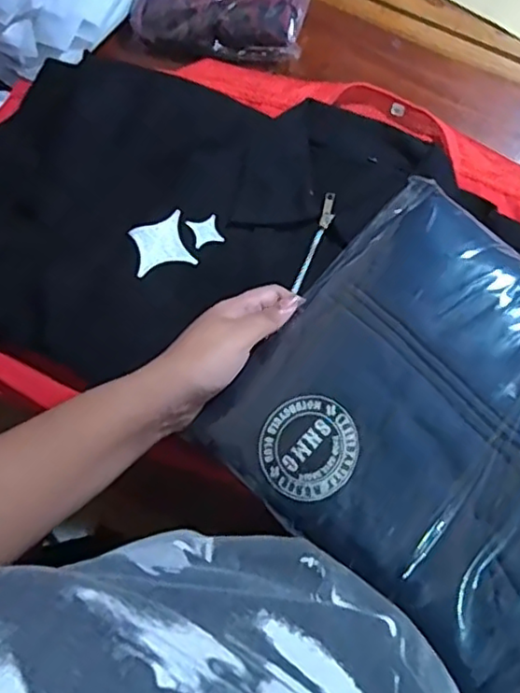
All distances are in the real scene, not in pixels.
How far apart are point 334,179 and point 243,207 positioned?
0.275 ft

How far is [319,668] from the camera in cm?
30.3

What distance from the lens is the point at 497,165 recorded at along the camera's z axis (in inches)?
21.19

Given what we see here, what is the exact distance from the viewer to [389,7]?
2.063 feet

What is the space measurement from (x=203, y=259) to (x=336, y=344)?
0.155 metres

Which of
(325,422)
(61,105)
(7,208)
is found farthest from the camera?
(61,105)

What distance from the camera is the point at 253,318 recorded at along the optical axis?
458mm

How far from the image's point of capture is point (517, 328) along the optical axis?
1.372 feet

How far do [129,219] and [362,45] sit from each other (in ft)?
1.029

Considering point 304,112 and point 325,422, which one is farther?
point 304,112

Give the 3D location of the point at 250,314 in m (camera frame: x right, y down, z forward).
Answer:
(-0.005, -0.026, 0.461)

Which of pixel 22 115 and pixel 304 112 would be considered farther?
pixel 22 115

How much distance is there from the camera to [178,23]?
0.619 meters

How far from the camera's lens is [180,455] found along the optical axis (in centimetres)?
47.6

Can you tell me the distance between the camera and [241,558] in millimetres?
396

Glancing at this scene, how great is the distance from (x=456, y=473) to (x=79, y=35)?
528mm

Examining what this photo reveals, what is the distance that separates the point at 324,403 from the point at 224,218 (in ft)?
0.633

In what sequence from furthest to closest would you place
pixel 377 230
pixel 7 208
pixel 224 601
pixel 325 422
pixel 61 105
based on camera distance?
pixel 61 105 → pixel 7 208 → pixel 377 230 → pixel 325 422 → pixel 224 601

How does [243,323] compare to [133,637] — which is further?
[243,323]

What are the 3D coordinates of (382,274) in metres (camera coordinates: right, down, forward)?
(0.091, -0.054, 0.450)

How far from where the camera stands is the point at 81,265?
51.7 cm

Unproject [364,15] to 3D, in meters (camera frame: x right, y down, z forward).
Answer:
(0.111, -0.358, 0.626)

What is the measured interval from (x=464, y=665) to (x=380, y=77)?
0.523 m
